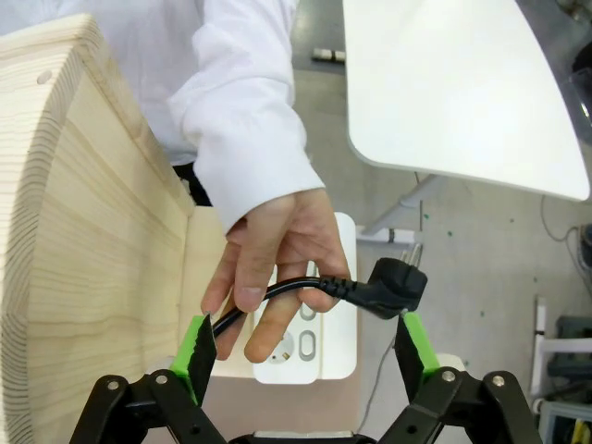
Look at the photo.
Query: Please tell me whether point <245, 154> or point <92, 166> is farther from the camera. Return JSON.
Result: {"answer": "point <245, 154>"}
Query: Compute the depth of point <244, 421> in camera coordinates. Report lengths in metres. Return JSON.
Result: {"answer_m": 0.382}
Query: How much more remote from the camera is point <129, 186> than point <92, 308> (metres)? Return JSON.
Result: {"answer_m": 0.045}
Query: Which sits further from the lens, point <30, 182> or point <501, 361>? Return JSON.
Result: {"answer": "point <501, 361>"}
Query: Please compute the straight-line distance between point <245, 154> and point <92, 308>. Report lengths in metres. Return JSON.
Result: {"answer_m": 0.131}
